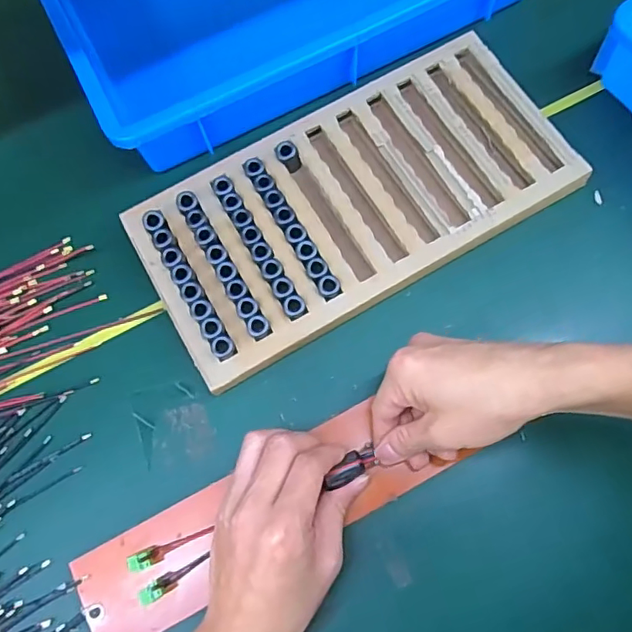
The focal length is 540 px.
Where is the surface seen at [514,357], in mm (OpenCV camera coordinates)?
(118, 25, 315)

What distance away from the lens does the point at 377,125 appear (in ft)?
1.511

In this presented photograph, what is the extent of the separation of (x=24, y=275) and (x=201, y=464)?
22.5 centimetres

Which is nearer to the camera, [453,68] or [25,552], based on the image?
[25,552]

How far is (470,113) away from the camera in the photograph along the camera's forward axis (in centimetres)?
46.9

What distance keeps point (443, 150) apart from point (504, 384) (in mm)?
239

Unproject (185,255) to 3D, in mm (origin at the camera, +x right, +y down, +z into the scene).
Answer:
(-107, -49, 440)

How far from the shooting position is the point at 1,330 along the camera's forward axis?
45.3 centimetres

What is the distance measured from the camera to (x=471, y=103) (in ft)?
1.515

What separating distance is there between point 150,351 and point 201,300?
2.44 inches

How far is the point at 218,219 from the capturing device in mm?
445

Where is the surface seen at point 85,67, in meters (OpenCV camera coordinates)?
(-0.187, -0.201, 0.434)

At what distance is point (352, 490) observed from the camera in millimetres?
376

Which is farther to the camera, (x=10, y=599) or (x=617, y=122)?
(x=617, y=122)

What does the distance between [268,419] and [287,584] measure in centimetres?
12.9

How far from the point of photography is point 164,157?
1.551ft

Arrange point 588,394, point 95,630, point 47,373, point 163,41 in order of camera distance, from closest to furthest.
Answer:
point 588,394
point 95,630
point 47,373
point 163,41

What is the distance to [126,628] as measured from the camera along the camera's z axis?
1.227 feet

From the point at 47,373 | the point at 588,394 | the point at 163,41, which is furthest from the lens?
the point at 163,41

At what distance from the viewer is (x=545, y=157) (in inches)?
17.74

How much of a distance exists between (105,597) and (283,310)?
237 millimetres

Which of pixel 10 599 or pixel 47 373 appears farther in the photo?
pixel 47 373

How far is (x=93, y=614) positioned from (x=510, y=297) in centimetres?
38.9
